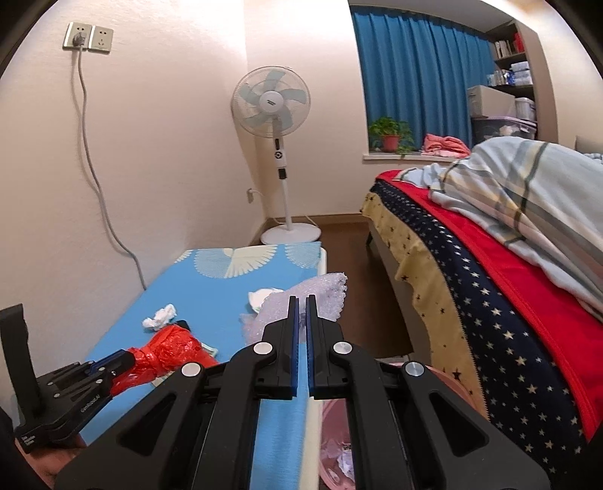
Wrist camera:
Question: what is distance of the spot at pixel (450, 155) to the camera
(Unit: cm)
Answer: 136.5 centimeters.

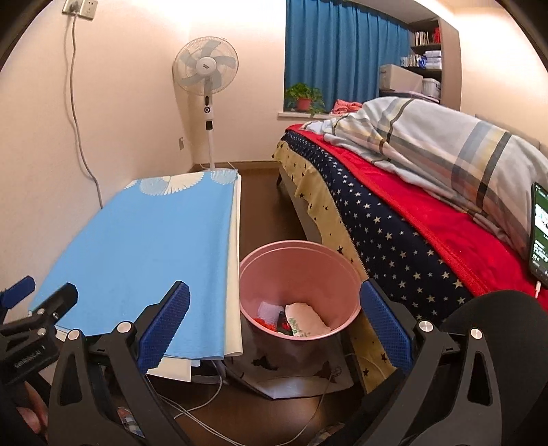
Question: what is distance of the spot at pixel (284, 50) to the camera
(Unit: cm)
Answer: 125.2 centimeters.

